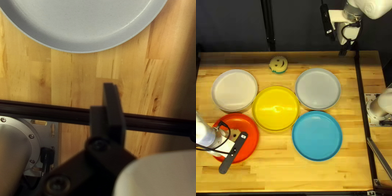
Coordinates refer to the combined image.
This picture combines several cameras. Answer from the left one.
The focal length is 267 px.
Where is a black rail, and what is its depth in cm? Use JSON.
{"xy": [46, 108], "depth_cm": 44.2}
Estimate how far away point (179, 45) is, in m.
0.379
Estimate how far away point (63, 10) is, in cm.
37.2
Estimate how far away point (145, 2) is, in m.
0.355
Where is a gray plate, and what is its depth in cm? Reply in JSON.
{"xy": [80, 46], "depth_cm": 38.3}
